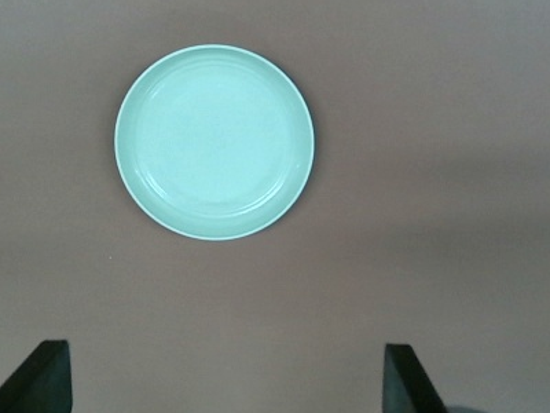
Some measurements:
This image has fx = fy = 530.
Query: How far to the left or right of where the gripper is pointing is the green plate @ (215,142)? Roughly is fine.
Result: Just about 0.04 meters to the left.
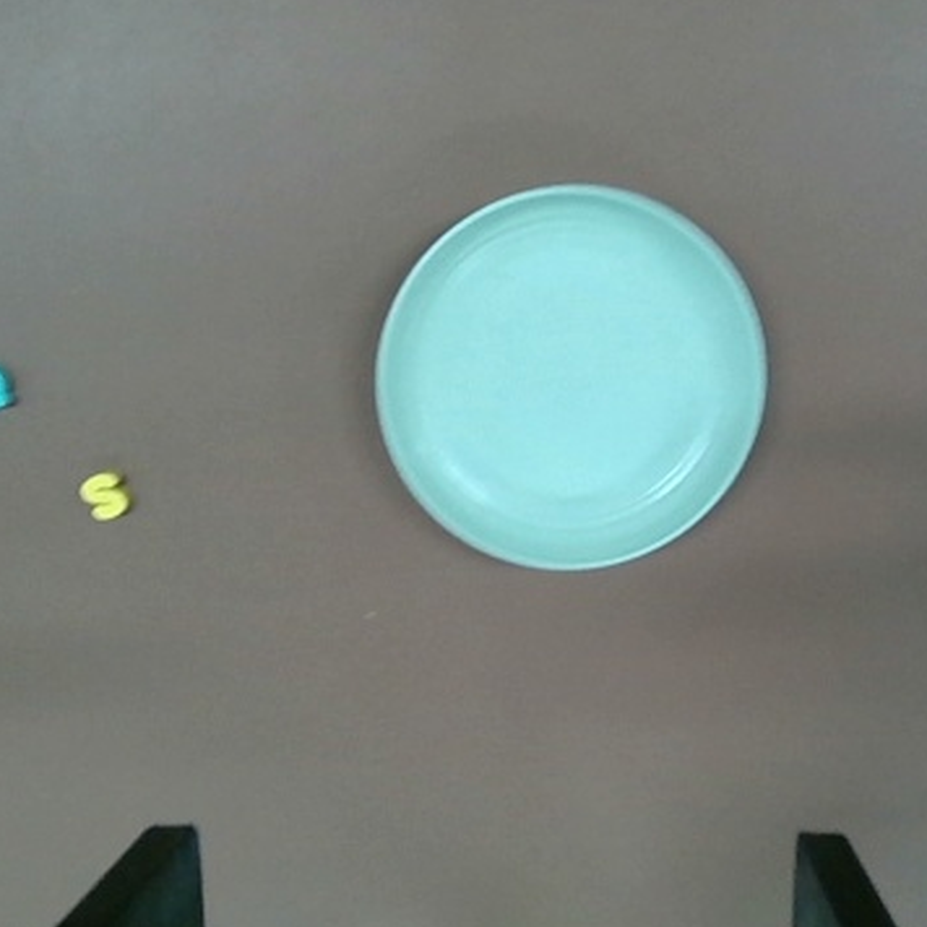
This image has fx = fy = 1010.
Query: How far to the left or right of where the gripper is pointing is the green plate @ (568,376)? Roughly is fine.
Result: Just about 0.01 meters to the right.
